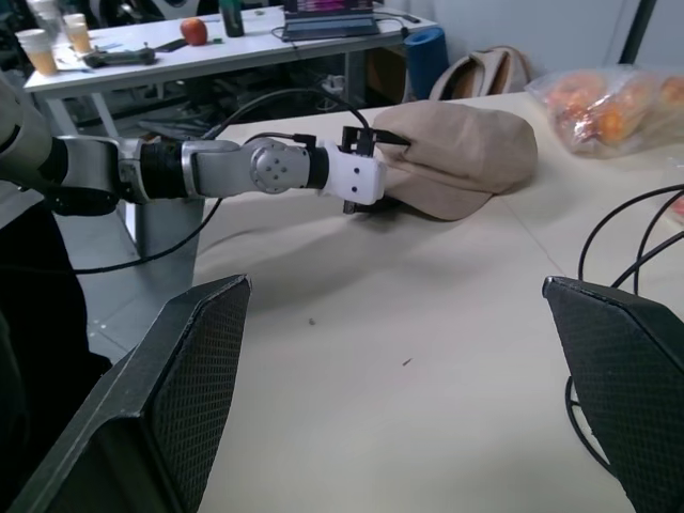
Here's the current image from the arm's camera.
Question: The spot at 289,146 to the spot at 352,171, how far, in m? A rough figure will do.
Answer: 0.07 m

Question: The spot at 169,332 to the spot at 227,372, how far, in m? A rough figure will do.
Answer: 0.02 m

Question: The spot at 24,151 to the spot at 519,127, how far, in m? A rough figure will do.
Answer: 0.53 m

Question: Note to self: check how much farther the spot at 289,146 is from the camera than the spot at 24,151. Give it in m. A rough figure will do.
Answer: 0.10 m

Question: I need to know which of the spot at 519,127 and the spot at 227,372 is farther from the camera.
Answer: the spot at 519,127

